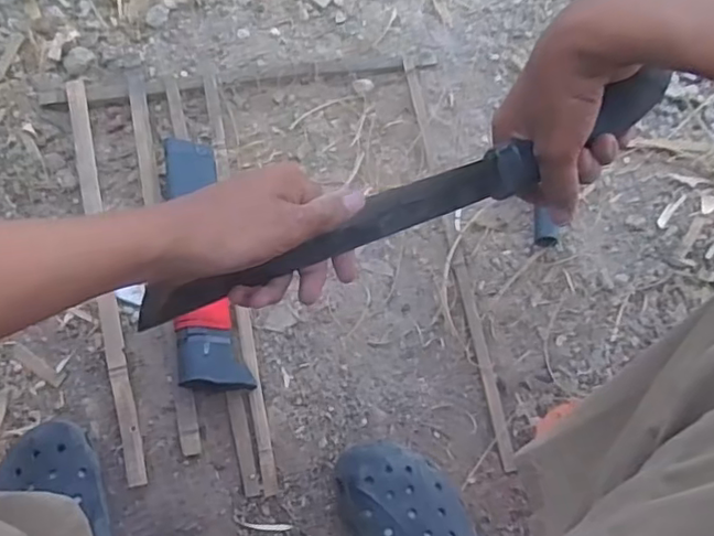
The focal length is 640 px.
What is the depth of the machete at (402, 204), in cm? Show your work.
Endpoints: (138, 328), (663, 97)
Physical size ~ 38.8 cm
Size in pixels = sqrt((663 - 138)**2 + (328 - 97)**2) = 574 px
Depth = focal length * physical size / size in pixels = 640 * 38.8 / 574 = 43.3 cm
